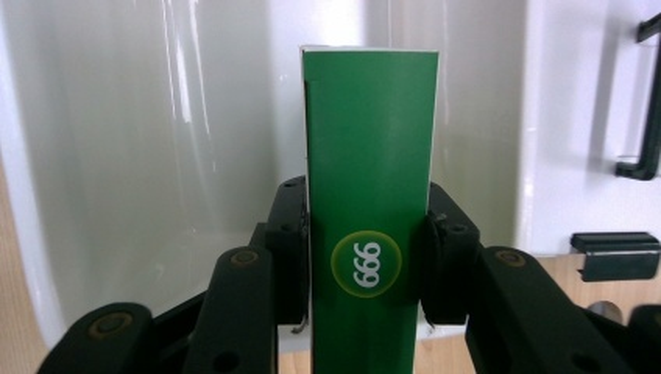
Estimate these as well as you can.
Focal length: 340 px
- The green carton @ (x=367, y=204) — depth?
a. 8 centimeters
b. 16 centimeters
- a
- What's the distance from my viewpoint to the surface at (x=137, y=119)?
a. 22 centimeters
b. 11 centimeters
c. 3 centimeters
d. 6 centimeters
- a
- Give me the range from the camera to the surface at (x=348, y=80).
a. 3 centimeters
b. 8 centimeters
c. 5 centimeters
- b
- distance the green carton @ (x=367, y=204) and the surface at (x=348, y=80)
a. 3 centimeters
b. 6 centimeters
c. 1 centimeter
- a
